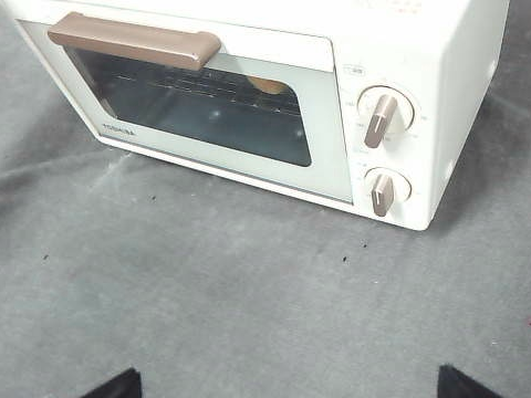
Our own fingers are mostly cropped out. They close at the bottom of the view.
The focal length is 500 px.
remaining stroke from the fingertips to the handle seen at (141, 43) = 26.2 centimetres.
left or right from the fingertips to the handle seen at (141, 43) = Left.
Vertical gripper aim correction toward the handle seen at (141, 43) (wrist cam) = Up.
